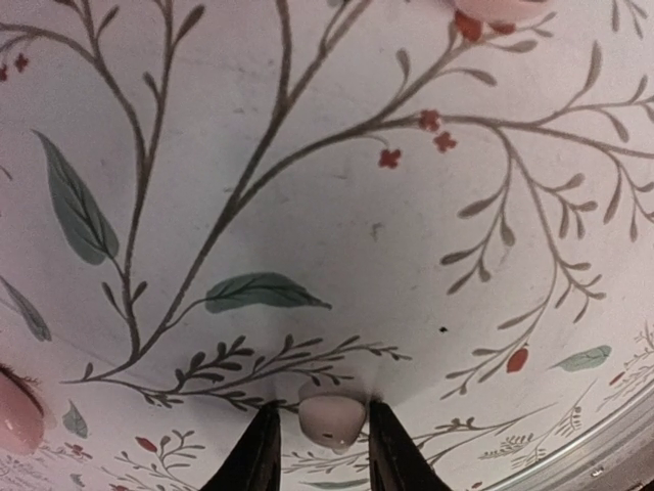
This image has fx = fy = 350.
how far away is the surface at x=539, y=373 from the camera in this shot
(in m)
0.092
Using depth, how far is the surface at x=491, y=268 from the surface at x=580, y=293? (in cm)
3.4
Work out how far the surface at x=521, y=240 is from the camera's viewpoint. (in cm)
6.8
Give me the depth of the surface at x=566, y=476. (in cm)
15.6
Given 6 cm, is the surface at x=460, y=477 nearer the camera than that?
No
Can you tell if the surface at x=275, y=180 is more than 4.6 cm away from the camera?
Yes
